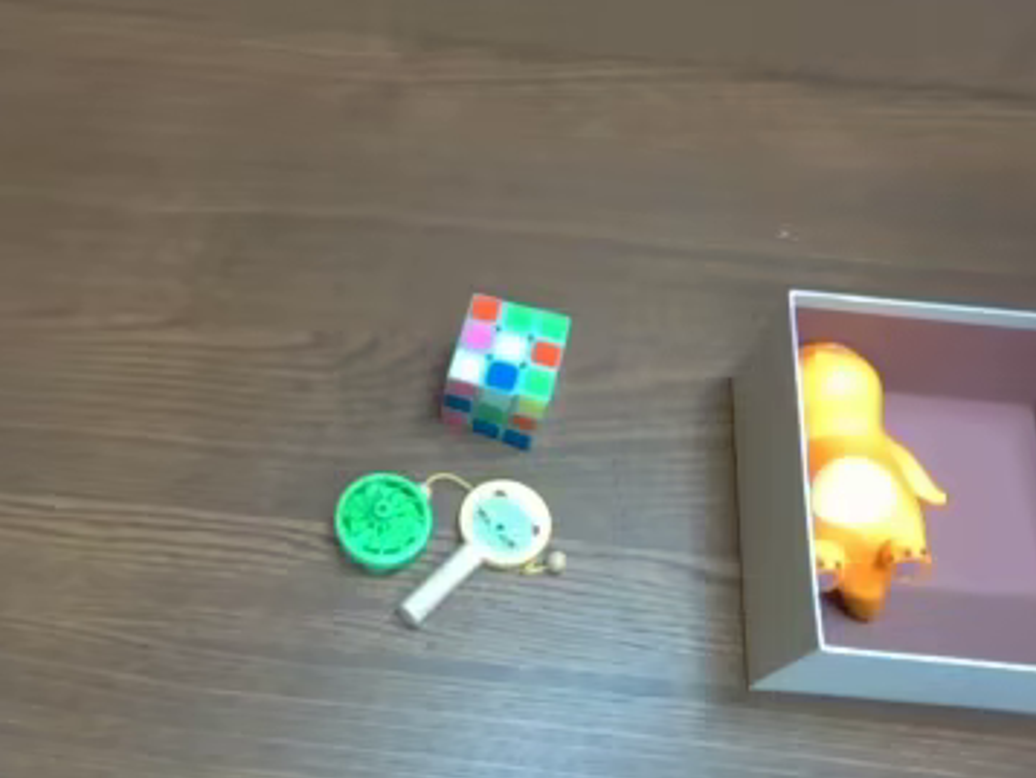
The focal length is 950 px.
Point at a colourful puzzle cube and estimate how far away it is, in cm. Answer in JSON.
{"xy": [515, 338], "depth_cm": 51.1}
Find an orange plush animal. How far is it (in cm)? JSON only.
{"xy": [869, 480], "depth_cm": 47.2}
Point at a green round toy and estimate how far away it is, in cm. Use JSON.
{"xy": [384, 509], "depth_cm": 50.6}
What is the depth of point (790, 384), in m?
0.48
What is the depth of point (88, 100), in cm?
63.6
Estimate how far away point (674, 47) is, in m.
0.68
